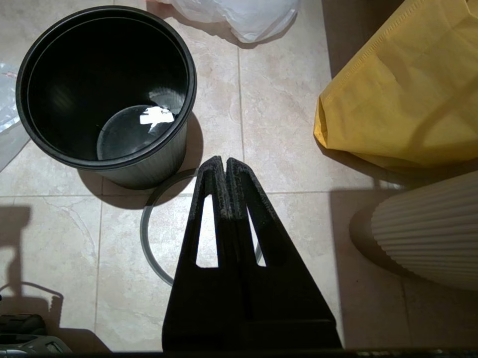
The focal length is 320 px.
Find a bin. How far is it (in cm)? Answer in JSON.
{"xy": [79, 74], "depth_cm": 55.9}
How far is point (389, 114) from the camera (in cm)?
51.6
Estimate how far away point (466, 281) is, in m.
0.430
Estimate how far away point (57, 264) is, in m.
0.646
